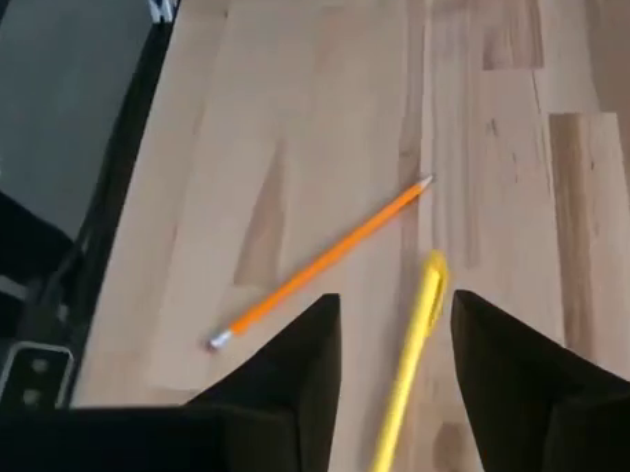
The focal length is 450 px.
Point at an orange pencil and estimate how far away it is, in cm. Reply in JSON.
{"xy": [315, 266], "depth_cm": 29.7}
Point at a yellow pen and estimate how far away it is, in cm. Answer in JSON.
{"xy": [411, 355], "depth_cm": 26.3}
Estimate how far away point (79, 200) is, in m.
0.345
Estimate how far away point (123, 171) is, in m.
0.355
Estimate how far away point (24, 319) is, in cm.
27.8
